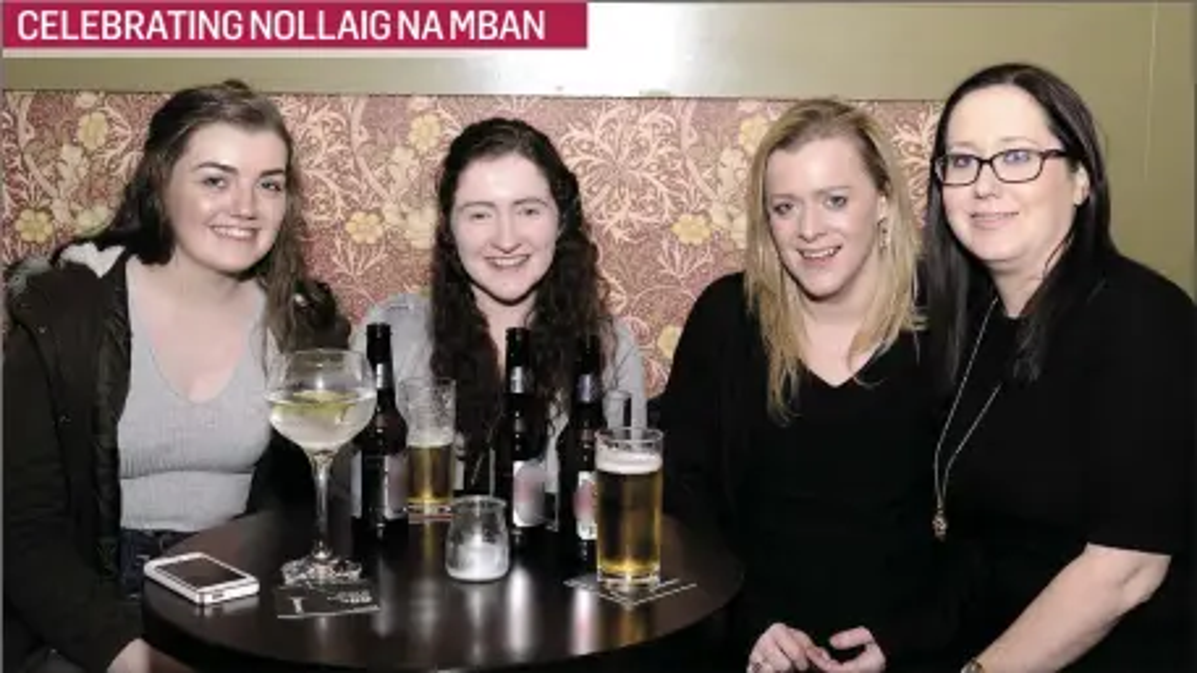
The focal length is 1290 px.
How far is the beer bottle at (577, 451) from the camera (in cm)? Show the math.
Opposite edges: (588, 336), (571, 564)
Physical size ~ 29.6 cm
Apparent size = sqrt((588 - 571)**2 + (564 - 336)**2) = 229 px
Distance from the camera = focal length * physical size / apparent size = 1290 * 29.6 / 229 = 166.7 cm
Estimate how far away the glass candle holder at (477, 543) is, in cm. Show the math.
Opposite edges: (477, 494), (477, 582)
Physical size ~ 10.2 cm
Apparent size = 582 - 494 = 88 px
Distance from the camera = focal length * physical size / apparent size = 1290 * 10.2 / 88 = 149.5 cm
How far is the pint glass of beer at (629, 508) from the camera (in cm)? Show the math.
Opposite edges: (629, 428), (629, 586)
Physical size ~ 18.1 cm
Apparent size = 586 - 428 = 158 px
Distance from the camera = focal length * physical size / apparent size = 1290 * 18.1 / 158 = 147.8 cm
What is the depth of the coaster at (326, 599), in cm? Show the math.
Opposite edges: (275, 603), (377, 595)
Physical size ~ 11.5 cm
Apparent size = sqrt((377 - 275)**2 + (603 - 595)**2) = 102 px
Distance from the camera = focal length * physical size / apparent size = 1290 * 11.5 / 102 = 145.4 cm
